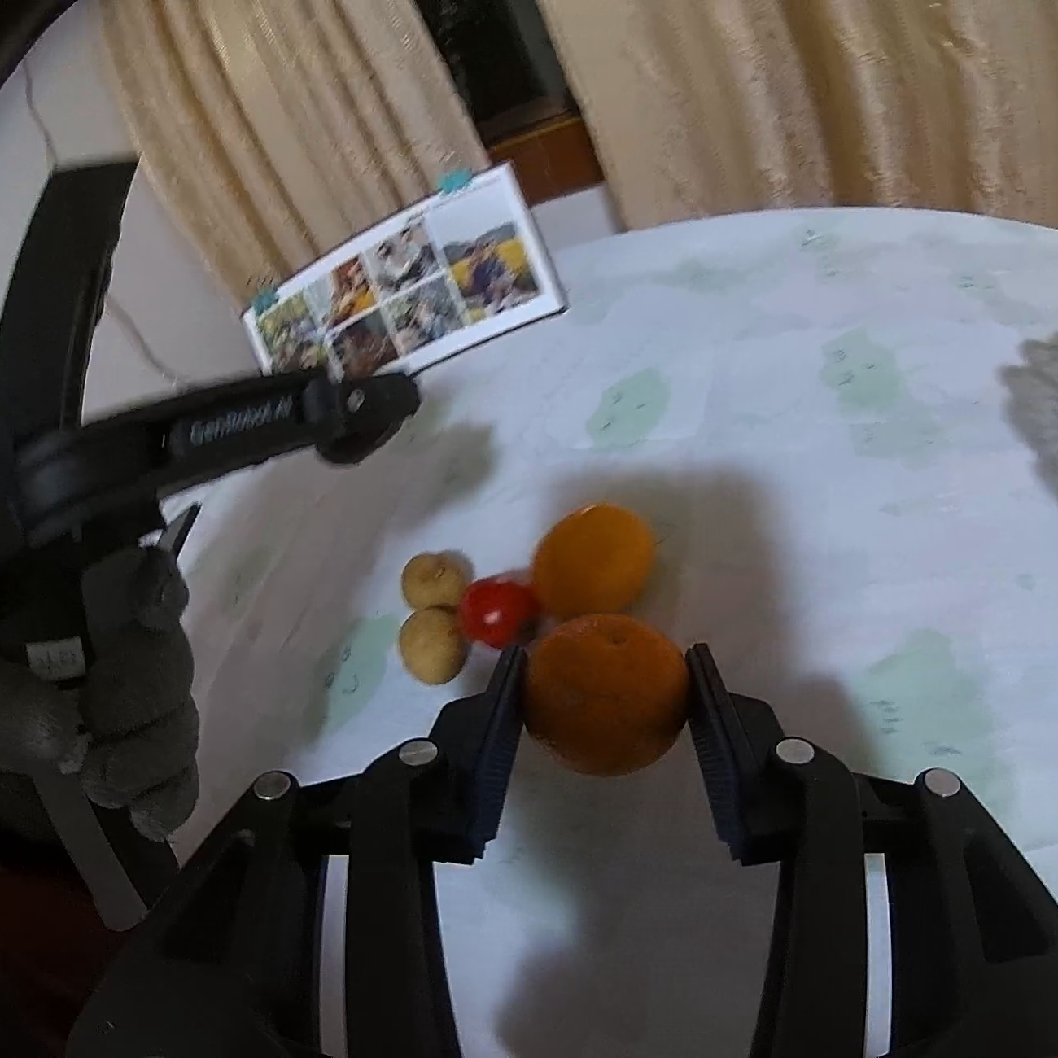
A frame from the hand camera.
Comparing the red tomato at 496,611 with the orange fruit at 605,677, which is smaller in real life? Answer: red tomato
Measured from the camera, is the orange fruit at 605,677 farther or closer than the red tomato at 496,611? Answer: closer
